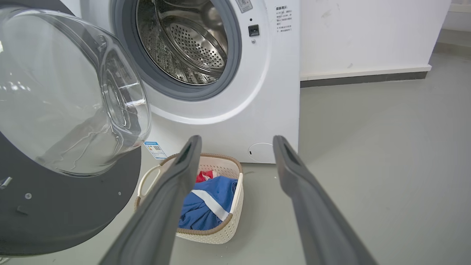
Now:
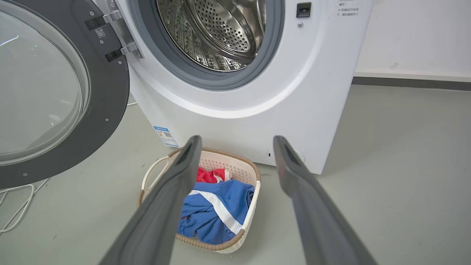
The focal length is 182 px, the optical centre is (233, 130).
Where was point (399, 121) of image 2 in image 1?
[360, 112]
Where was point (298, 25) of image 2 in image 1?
[252, 42]
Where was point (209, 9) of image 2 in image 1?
[184, 35]
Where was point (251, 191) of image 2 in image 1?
[235, 183]
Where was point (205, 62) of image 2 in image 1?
[186, 79]
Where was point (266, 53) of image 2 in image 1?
[232, 66]
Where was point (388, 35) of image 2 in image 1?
[339, 41]
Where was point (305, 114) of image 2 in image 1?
[271, 111]
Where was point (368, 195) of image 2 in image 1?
[339, 177]
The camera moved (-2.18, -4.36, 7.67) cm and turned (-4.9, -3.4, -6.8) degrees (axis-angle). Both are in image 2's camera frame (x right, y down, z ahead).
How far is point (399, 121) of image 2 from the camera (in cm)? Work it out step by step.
Match in image 1: (360, 112)
Lens distortion: too large to triangulate
Depth by eye ≈ 69.4 cm
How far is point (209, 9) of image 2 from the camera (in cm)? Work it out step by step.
Match in image 1: (184, 35)
Lens distortion: small
Without the rotation = (184, 35) rotated by (4.9, 3.4, 6.8) degrees = (206, 11)
Disparity in x = 206 - 209 = -3 px, too small to triangulate
Depth by eye ≈ 69.2 cm
